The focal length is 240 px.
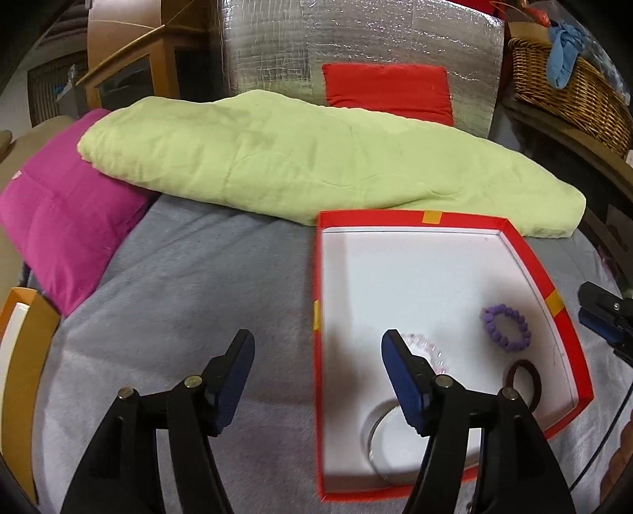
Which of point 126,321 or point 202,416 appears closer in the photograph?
point 202,416

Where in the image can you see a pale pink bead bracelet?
[425,346]

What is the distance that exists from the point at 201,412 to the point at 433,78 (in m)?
0.893

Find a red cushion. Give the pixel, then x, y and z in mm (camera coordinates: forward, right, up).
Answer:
[388, 91], at (560, 217, 541)

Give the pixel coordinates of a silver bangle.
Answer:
(376, 435)

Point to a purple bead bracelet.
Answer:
[506,334]

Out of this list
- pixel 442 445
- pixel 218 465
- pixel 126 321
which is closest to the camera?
pixel 442 445

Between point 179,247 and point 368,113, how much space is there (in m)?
0.480

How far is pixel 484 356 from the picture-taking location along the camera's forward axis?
0.161 m

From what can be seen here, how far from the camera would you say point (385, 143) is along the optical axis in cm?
28.5

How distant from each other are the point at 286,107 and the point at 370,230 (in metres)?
0.321

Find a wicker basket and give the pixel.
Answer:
(570, 91)

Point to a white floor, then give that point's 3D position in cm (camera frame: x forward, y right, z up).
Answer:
(419, 277), at (22.4, 10.2, -0.6)

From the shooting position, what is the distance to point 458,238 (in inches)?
10.32

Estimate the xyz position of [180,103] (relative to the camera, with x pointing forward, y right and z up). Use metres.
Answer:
(0.284, -0.225, 0.279)

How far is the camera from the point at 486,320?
0.598 feet

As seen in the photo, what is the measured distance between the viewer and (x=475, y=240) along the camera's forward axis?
0.260 meters

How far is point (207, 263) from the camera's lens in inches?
9.82

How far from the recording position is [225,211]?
11.96 inches

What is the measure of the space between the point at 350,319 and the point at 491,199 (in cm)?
27.3

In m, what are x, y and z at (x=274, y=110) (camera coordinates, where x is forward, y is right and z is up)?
(0.376, -0.077, 0.300)

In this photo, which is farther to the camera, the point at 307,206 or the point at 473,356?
the point at 307,206

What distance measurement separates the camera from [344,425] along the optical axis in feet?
0.455
